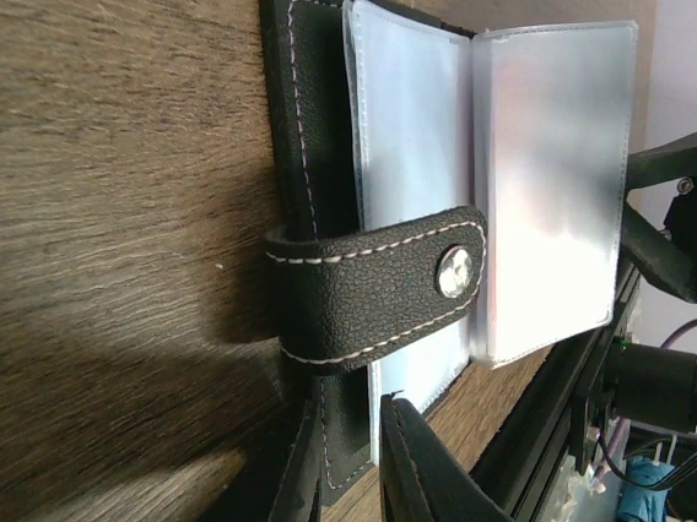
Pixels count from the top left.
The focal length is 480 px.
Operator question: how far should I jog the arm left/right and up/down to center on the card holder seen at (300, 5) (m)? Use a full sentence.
The horizontal and vertical correction to target the card holder seen at (300, 5) is 0.009 metres to the left and 0.076 metres up.
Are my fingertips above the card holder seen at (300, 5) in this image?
No.
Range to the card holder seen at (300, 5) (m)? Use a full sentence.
The card holder seen at (300, 5) appears at a camera distance of 0.081 metres.
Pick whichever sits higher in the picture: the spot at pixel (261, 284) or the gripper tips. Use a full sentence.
In the picture, the spot at pixel (261, 284) appears higher than the gripper tips.
